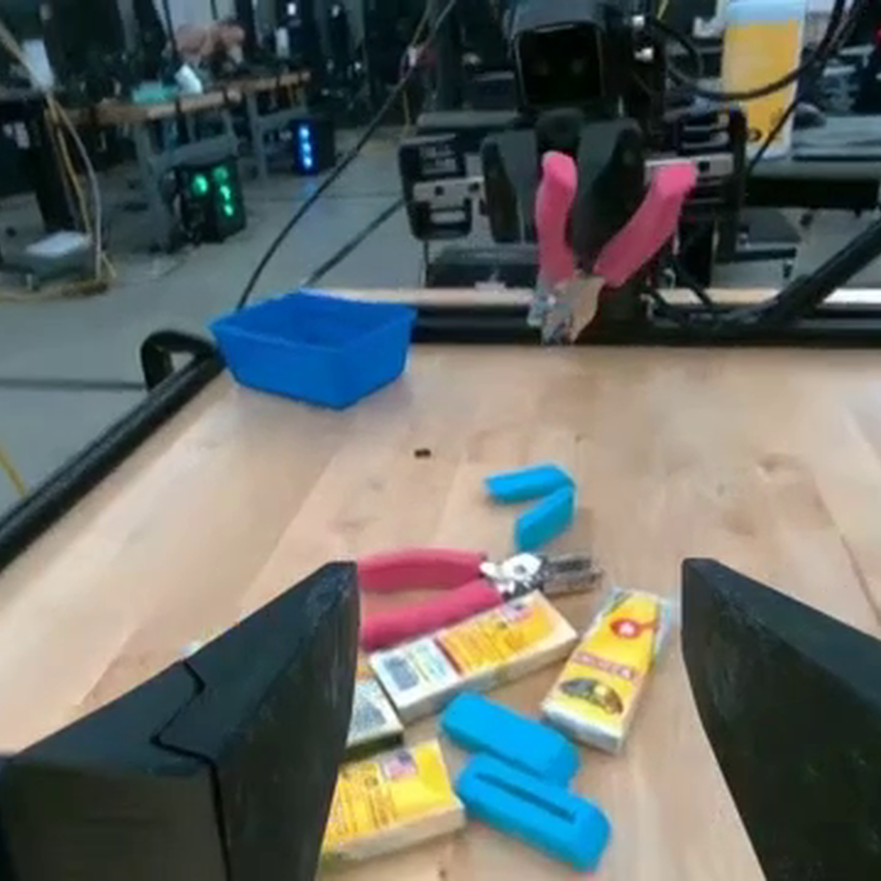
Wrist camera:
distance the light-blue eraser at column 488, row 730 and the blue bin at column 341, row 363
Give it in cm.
It's about 35.2 cm.

